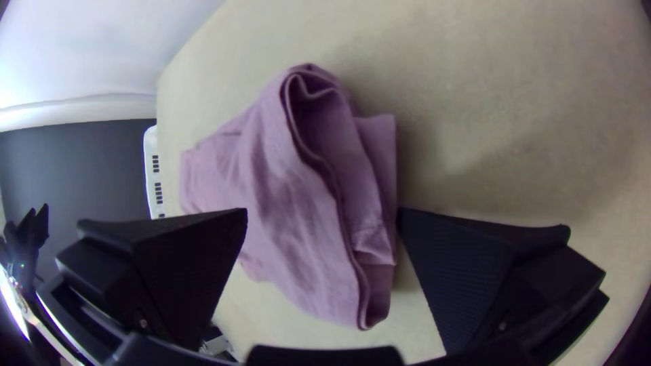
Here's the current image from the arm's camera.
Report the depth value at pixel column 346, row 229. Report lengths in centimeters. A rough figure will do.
Around 10 cm.

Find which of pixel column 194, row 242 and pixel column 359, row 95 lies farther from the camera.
Pixel column 359, row 95 is further.

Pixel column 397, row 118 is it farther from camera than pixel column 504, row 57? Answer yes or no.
Yes.

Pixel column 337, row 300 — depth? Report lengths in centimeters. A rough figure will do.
About 12 cm from the camera.

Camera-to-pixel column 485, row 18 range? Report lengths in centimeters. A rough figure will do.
Close to 8 cm.

